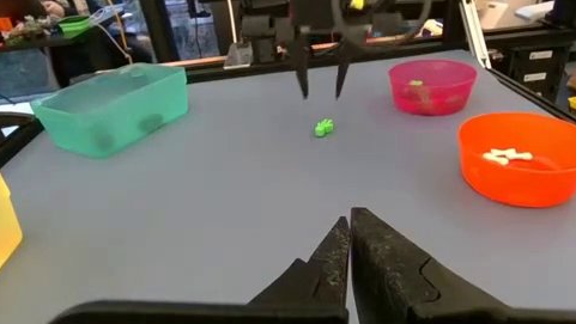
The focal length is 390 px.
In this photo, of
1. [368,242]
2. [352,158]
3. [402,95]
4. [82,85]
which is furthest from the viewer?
[82,85]

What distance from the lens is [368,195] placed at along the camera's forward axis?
14.83 inches

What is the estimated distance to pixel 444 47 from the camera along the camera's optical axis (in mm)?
737

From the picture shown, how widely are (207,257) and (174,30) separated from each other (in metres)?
2.610

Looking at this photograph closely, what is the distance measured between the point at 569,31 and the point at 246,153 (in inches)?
27.26

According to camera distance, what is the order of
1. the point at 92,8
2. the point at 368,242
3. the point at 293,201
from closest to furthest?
the point at 368,242 → the point at 293,201 → the point at 92,8

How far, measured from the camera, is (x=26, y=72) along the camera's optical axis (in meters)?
3.475

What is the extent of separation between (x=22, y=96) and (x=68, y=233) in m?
3.923

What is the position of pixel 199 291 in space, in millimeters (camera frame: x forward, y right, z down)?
(299, -68, 99)

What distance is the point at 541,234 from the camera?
12.01 inches

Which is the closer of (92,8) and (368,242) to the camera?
(368,242)

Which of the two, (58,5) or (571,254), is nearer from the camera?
(571,254)

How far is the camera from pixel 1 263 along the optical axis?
0.350 m

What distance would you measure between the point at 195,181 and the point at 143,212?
67mm

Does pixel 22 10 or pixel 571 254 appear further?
pixel 22 10

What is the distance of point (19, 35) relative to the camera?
191.6cm

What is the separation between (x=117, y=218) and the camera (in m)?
0.394

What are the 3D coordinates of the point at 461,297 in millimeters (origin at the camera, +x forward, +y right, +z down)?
(59, 27, 21)

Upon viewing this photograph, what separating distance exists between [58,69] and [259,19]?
2221 millimetres

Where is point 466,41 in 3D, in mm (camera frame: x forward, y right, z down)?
(722, 341, -231)

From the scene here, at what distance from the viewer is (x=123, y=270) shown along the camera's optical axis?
1.079 feet

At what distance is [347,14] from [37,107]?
41.8cm

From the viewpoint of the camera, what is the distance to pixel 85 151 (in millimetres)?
516
